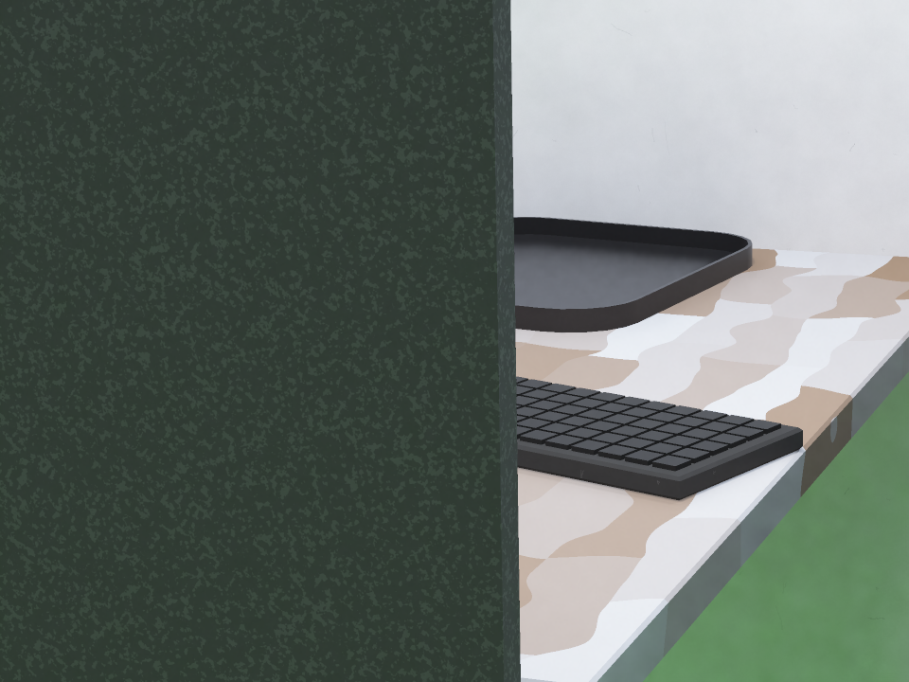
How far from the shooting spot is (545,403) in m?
1.617

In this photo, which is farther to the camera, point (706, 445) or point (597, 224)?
point (597, 224)

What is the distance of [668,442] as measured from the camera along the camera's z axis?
5.010 ft

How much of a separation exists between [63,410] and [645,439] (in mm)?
517

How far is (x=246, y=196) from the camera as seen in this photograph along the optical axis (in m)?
1.047

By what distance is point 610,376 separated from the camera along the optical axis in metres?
1.749

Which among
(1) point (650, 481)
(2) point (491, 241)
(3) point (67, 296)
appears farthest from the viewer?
(1) point (650, 481)

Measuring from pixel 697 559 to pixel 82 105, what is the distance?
0.464 meters

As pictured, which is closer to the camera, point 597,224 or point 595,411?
point 595,411

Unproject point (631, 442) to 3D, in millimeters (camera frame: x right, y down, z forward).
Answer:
(103, 59, 1528)

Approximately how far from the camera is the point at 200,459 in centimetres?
108.2

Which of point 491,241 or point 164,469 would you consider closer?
point 491,241

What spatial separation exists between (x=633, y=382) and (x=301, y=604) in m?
0.682

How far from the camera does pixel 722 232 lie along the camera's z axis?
6.987 ft

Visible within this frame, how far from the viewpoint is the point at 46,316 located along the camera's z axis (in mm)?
1093

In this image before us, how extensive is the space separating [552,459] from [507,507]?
18.86 inches

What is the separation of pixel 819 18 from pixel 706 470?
70.1 centimetres

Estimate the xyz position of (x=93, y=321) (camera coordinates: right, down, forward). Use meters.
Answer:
(-0.150, -0.008, 1.086)

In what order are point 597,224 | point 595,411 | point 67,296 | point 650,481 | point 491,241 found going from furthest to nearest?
1. point 597,224
2. point 595,411
3. point 650,481
4. point 67,296
5. point 491,241

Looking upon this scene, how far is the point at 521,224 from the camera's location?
2.211 metres

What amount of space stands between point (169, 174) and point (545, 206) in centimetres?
116.8

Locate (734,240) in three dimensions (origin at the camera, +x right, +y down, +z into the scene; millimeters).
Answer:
(226, -81, 2117)

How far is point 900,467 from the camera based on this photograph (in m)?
2.148
